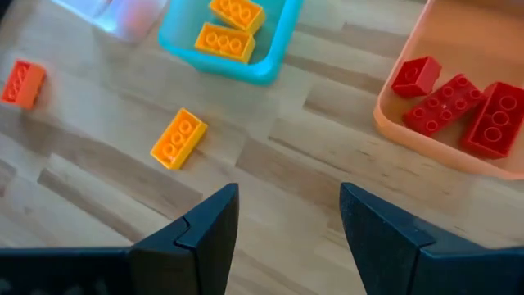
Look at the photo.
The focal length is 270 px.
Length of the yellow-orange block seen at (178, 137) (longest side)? 6.6 cm
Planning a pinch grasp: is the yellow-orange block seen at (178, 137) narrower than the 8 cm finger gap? Yes
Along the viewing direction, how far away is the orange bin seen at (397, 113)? 27.9 cm
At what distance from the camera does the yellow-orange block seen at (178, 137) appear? 30.6 cm
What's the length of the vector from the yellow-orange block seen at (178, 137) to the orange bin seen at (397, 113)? 24.2 cm
